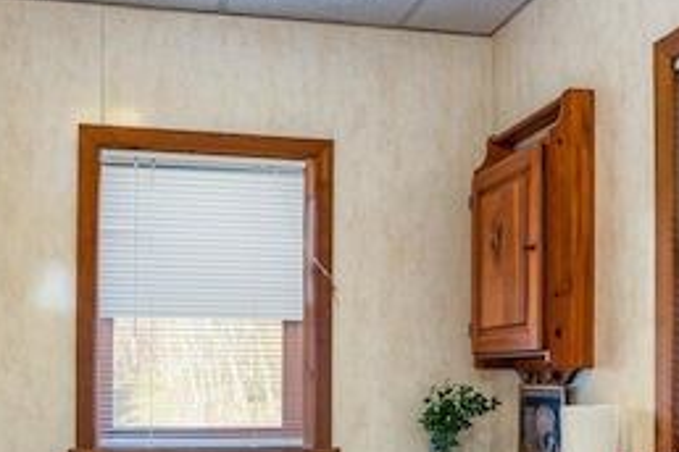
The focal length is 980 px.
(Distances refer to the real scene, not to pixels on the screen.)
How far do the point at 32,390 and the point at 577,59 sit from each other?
2068 mm

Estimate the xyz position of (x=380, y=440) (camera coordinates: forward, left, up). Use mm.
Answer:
(3513, -148, -782)

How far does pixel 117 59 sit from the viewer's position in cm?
351

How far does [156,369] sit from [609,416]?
1.61 metres

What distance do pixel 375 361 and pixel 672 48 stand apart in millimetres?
1557

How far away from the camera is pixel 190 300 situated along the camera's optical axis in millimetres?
3459

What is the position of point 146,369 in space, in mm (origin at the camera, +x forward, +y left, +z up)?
(3408, 676, -505)

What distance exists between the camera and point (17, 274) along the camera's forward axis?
3328mm

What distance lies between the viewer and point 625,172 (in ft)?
9.02

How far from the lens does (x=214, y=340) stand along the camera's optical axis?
3.48 metres

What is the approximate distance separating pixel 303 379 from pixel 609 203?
1.31 m

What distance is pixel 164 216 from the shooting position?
137 inches

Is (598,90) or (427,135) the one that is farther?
(427,135)

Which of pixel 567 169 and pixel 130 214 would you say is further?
pixel 130 214

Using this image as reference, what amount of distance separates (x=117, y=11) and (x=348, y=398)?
158 cm

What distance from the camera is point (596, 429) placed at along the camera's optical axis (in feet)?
8.32

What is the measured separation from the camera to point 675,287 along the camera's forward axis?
2464mm

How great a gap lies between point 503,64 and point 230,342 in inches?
56.2

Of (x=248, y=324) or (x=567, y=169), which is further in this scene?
(x=248, y=324)

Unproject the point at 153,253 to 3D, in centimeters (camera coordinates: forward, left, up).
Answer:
(345, 65, -10)

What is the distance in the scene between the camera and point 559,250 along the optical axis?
2876 mm
